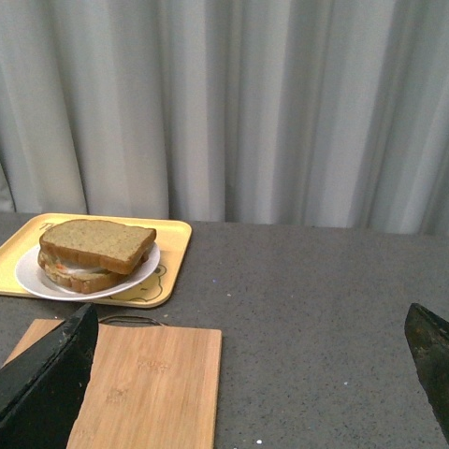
Q1. my fingertips and the cutting board @ (x=152, y=390): how far apart?
A1. 318 mm

